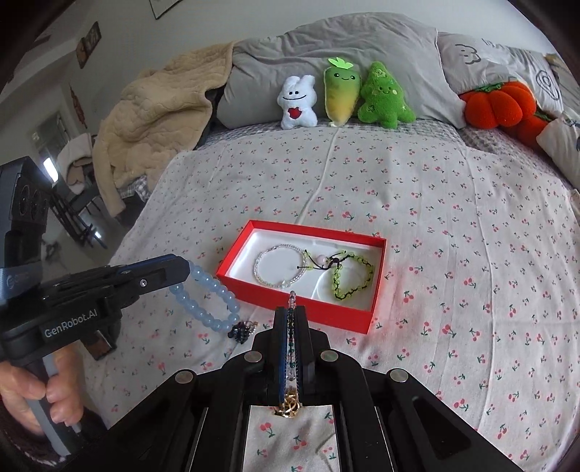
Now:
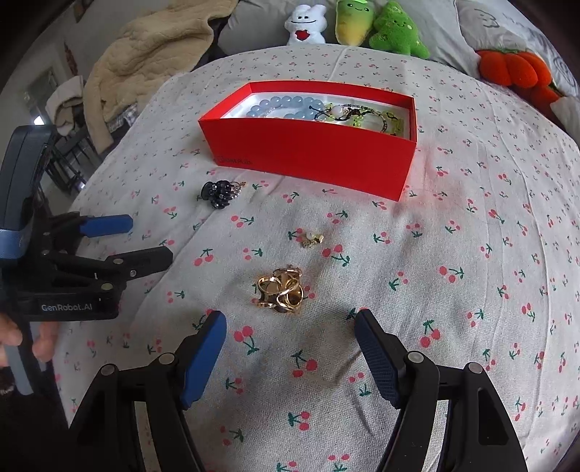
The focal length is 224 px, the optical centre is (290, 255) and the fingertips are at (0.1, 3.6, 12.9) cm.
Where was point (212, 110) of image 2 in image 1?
[225, 259]
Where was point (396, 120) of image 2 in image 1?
[369, 266]
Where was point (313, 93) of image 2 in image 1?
[304, 236]
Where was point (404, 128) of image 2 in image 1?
[374, 277]
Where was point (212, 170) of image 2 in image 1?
[231, 306]
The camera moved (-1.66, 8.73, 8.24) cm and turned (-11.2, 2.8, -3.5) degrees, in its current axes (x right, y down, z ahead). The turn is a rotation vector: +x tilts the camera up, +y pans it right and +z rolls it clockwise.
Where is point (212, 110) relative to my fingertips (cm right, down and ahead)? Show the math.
Match in image 1: (225, 259)
Lens distortion: too large to triangulate
Depth ≈ 16.8 cm
Right of the camera ≈ -7.3 cm
Down from the camera ≈ -13.5 cm
Offset = (right, down, depth) - fingertips = (-7.3, -13.5, 16.8) - (0.1, 3.6, 12.9) = (-7.4, -17.1, 3.9) cm
Would closing now pinch that exact spot? no
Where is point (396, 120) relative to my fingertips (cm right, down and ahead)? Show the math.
Match in image 1: (369, 266)
Lens distortion: too large to triangulate
Depth ≈ 15.0 cm
Right of the camera ≈ 9.0 cm
Down from the camera ≈ -11.5 cm
Offset = (right, down, depth) - fingertips = (9.0, -11.5, 15.0) - (0.1, 3.6, 12.9) = (8.9, -15.1, 2.1) cm
Would closing now pinch that exact spot? no
